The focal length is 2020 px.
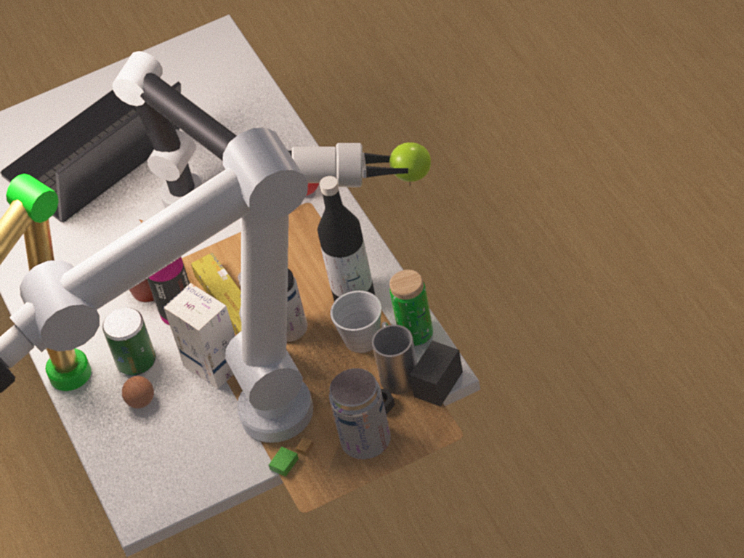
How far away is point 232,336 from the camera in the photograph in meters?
3.519

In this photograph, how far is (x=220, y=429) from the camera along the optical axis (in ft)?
11.484

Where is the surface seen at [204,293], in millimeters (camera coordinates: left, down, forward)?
(289, 26, 3485)

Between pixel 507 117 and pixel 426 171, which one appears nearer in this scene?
pixel 426 171

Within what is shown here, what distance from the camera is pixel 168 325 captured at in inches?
144.49

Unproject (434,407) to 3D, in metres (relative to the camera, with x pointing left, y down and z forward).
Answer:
(-0.106, 0.220, 3.466)

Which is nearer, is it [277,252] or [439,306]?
[277,252]

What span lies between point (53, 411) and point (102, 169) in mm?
892

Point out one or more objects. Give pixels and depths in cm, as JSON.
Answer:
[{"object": "jar", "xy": [360, 413], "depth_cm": 331.3}, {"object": "laptop", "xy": [94, 160], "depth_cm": 377.8}]

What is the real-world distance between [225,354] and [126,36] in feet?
6.874

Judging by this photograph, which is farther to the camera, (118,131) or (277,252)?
(118,131)

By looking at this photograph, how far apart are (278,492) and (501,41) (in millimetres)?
1434

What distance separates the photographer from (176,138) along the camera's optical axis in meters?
3.738

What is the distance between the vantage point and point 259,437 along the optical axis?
345.7 centimetres

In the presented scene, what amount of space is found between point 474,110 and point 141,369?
5.378ft

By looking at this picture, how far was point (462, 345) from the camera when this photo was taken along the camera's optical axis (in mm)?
4500

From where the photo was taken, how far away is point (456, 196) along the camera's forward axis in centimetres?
479.6

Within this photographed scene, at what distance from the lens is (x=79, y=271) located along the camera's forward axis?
10.321 ft
